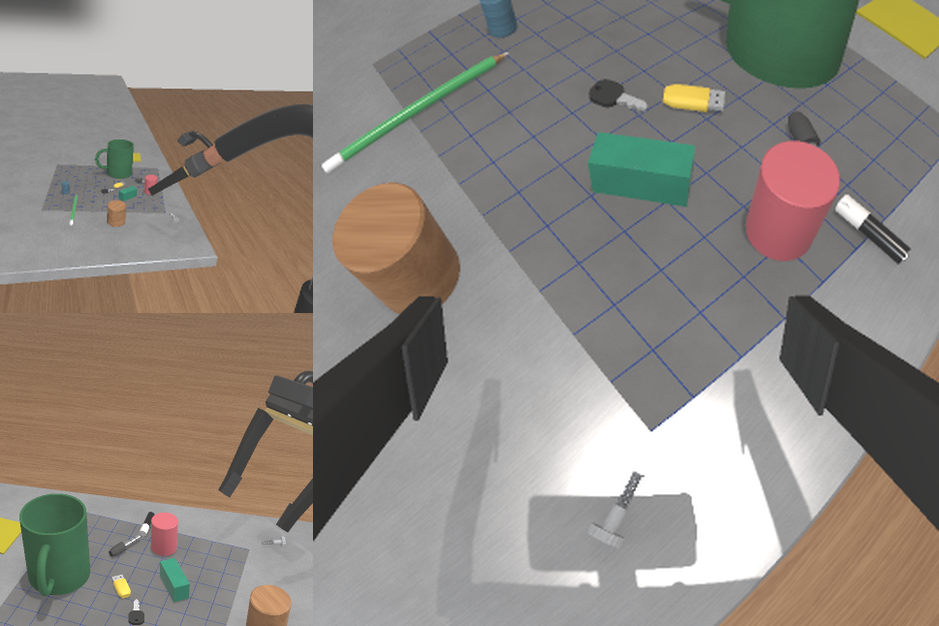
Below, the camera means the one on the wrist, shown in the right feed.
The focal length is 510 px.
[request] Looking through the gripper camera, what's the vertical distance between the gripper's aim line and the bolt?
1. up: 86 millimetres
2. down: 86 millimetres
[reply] 2
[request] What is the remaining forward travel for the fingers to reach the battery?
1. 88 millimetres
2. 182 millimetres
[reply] 1
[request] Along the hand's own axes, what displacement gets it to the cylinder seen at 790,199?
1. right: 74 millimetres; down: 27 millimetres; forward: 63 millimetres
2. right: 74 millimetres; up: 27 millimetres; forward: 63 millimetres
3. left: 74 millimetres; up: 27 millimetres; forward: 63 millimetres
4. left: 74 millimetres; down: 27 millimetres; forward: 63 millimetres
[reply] 2
